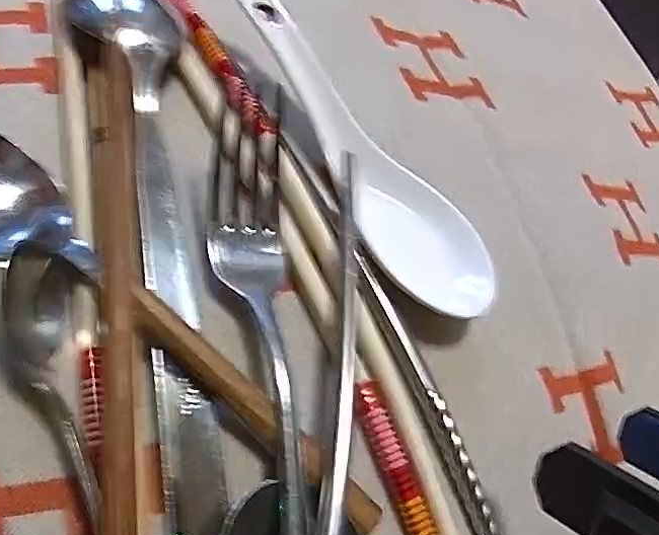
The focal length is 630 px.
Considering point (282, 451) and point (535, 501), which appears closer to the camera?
point (282, 451)

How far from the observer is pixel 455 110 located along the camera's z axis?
0.801 ft

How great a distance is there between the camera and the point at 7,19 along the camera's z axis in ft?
0.57

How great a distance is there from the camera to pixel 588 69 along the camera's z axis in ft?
1.10

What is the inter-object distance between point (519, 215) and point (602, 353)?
0.06 m

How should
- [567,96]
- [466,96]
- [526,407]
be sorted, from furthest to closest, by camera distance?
1. [567,96]
2. [466,96]
3. [526,407]

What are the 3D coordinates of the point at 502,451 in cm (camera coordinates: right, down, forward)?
(5.5, 5.1, 17.9)

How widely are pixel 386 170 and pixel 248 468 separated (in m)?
0.10

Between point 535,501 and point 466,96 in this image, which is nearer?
point 535,501

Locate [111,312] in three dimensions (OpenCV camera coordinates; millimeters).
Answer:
(-48, 10, 133)

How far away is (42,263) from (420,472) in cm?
10.8

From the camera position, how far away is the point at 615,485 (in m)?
0.13

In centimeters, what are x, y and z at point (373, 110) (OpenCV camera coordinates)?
(1.8, -5.6, 22.0)

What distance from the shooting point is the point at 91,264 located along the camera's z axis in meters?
0.14

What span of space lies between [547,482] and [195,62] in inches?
6.23

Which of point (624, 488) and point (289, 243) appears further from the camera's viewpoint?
point (289, 243)

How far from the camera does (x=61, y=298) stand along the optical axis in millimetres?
134

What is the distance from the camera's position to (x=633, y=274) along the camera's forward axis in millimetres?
257

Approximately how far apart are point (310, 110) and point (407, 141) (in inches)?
1.92

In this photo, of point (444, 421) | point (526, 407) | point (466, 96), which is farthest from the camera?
point (466, 96)

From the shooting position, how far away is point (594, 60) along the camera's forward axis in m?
0.35

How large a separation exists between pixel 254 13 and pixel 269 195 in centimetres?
6.0

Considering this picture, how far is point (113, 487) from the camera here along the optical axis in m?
0.12
